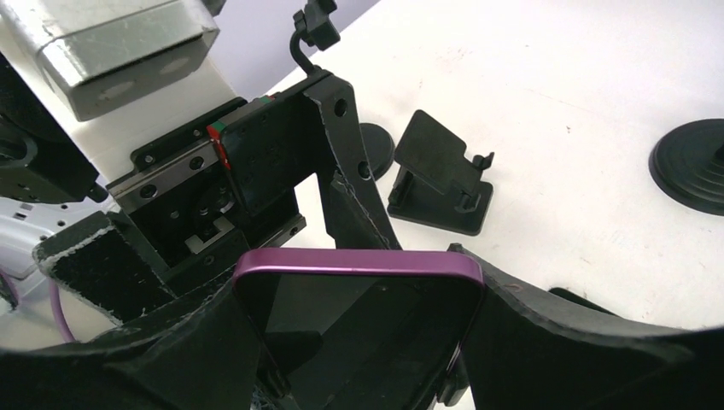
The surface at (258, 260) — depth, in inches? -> 3.8 inches
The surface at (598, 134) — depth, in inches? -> 17.0 inches
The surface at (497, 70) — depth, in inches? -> 21.5 inches
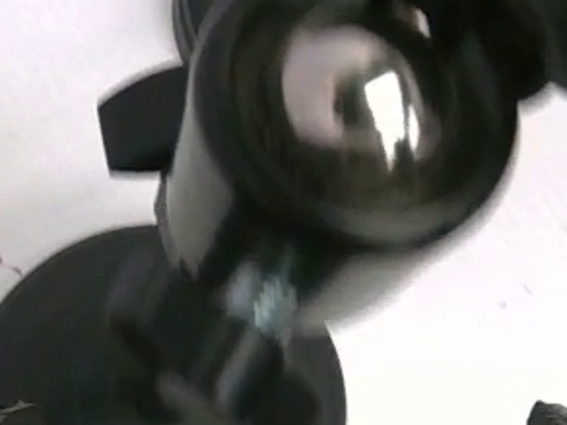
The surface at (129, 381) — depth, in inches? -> 9.4 inches
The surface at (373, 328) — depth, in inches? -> 11.0 inches
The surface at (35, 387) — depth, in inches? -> 9.4 inches
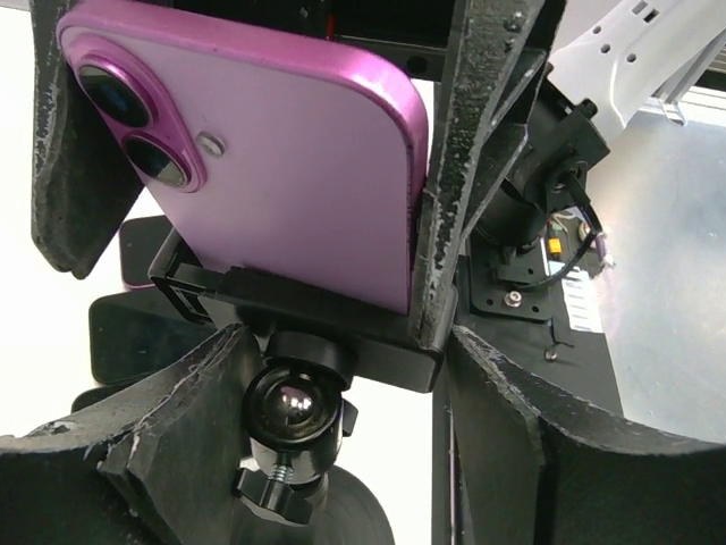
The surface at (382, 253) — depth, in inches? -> 4.0 inches
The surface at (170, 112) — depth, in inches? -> 3.5 inches
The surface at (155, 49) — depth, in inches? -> 3.1 inches
